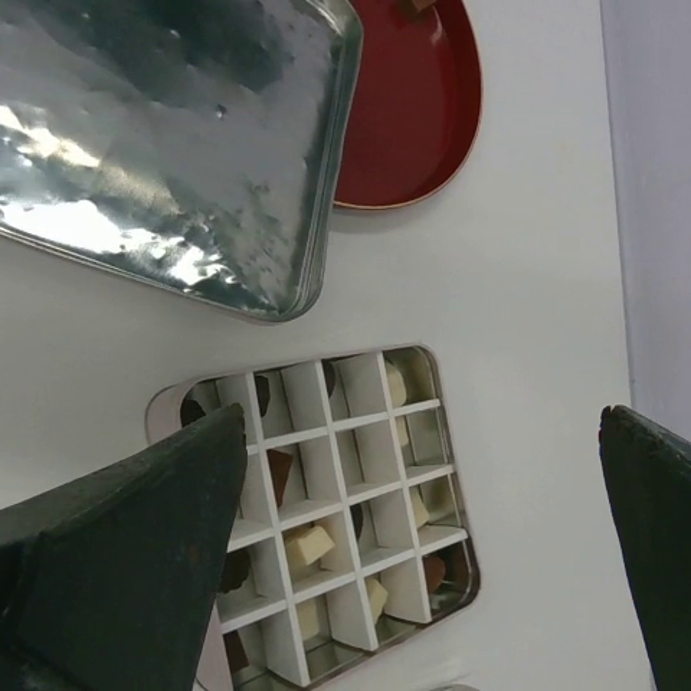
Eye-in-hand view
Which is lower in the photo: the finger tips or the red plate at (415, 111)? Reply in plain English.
The finger tips are lower in the photo.

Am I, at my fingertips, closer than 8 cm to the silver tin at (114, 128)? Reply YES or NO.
NO

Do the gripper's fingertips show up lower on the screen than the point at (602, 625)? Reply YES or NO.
NO.

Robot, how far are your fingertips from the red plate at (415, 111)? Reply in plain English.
Straight-line range from the fingertips to the red plate at (415, 111): 439 mm.

